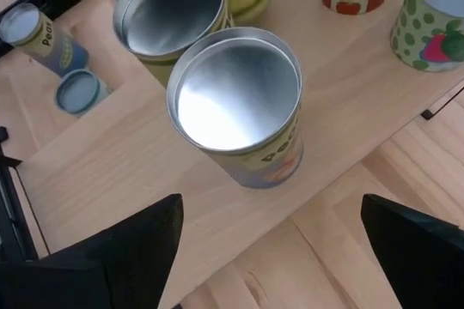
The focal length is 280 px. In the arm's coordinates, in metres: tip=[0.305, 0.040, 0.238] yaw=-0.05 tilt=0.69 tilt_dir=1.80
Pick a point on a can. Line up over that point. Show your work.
Can: at (235, 102)
Where the gripper would land: (304, 230)
Offset right in the picture: about -0.021 m
Offset up in the picture: about 0.050 m
Picture right, in the arm's axes = (cos(yaw), sin(yaw)) = (cos(-0.05), sin(-0.05)) = (0.999, -0.050)
Picture up, in the arm's axes = (-sin(yaw), cos(yaw)) = (0.050, 0.999)
Move = offset right * picture right + offset up * picture up = -0.021 * (0.999, -0.050) + 0.050 * (0.050, 0.999) = (-0.018, 0.051) m
Goal = tip + move = (0.305, 0.040) + (-0.018, 0.051) = (0.287, 0.091) m
Distance to move = sqrt((-0.018)^2 + 0.051^2) = 0.054 m
Already lined up (within 0.02 m)? 0.054 >= 0.02, so no
